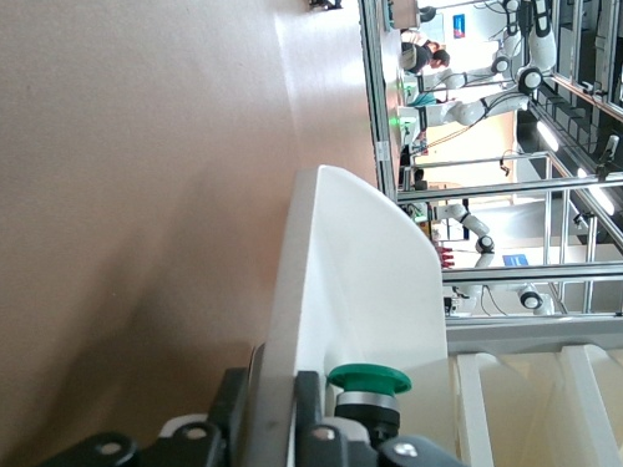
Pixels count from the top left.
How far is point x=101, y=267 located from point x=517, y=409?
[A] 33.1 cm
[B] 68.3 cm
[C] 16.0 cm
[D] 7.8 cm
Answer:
[A] 33.1 cm
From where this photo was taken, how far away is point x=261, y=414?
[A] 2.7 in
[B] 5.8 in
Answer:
[B] 5.8 in
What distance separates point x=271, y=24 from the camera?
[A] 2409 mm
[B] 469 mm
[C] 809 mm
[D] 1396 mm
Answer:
[B] 469 mm
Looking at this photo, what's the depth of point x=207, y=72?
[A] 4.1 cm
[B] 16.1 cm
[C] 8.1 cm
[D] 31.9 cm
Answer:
[D] 31.9 cm
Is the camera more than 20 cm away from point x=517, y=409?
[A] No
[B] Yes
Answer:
[B] Yes
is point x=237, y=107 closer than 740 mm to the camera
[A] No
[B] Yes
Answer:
[B] Yes
